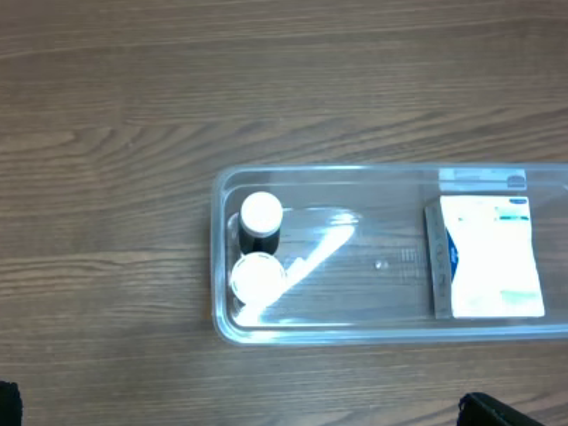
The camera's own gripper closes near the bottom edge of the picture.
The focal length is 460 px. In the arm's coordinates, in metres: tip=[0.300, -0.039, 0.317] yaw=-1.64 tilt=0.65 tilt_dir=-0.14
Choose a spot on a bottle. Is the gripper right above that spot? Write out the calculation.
Bottle: pixel (260, 215)
Going straight down, the gripper lands at: (215, 351)
Gap right in the picture ≈ 0.028 m
Gap up in the picture ≈ 0.096 m
Picture right, in the arm's axes = (cos(yaw), sin(yaw)) = (cos(-1.64), sin(-1.64)) = (-0.069, -0.998)
Picture up, in the arm's axes = (-sin(yaw), cos(yaw)) = (0.998, -0.069)
Move = gap right × picture right + gap up × picture up = 0.028 × (-0.069, -0.998) + 0.096 × (0.998, -0.069) = (0.094, -0.035) m
Target = tip + move = (0.300, -0.039) + (0.094, -0.035) = (0.394, -0.074) m
Distance to move = √(0.094² + (-0.035)²) = 0.100 m
Lined up (within 0.02 m)? 0.100 ≥ 0.02, so no
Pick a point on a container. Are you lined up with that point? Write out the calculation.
Container: pixel (352, 253)
Going straight down, the gripper lands at: (215, 351)
Gap right in the picture ≈ 0.128 m
Gap up in the picture ≈ 0.092 m
Picture right, in the arm's axes = (cos(yaw), sin(yaw)) = (cos(-1.64), sin(-1.64)) = (-0.069, -0.998)
Picture up, in the arm's axes = (-sin(yaw), cos(yaw)) = (0.998, -0.069)
Move = gap right × picture right + gap up × picture up = 0.128 × (-0.069, -0.998) + 0.092 × (0.998, -0.069) = (0.083, -0.134) m
Target = tip + move = (0.300, -0.039) + (0.083, -0.134) = (0.383, -0.173) m
Distance to move = √(0.083² + (-0.134)²) = 0.158 m
Lined up (within 0.02 m)? 0.158 ≥ 0.02, so no
